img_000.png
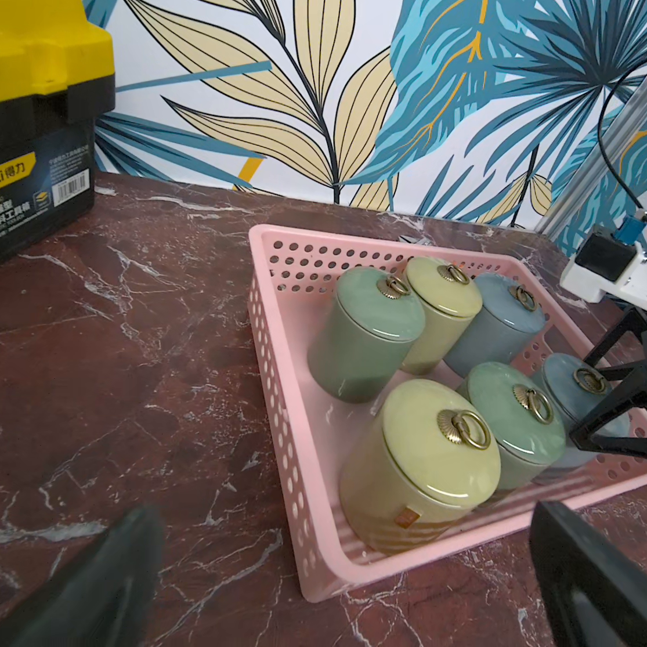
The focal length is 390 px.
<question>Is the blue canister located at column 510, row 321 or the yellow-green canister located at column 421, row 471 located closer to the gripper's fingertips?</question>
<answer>yellow-green canister</answer>
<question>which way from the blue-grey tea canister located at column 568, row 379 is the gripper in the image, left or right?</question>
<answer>left</answer>
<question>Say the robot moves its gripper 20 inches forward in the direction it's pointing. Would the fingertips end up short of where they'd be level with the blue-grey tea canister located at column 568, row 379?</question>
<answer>no</answer>
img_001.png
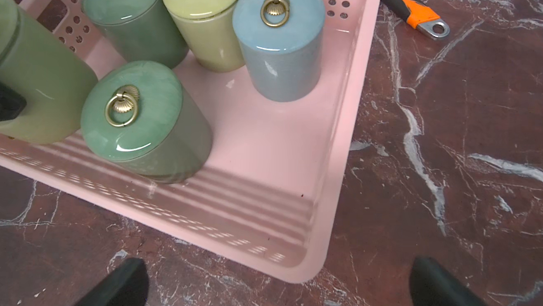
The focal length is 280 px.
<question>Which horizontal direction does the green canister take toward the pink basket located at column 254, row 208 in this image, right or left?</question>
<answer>right</answer>
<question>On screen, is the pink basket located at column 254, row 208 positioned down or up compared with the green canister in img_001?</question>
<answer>down</answer>
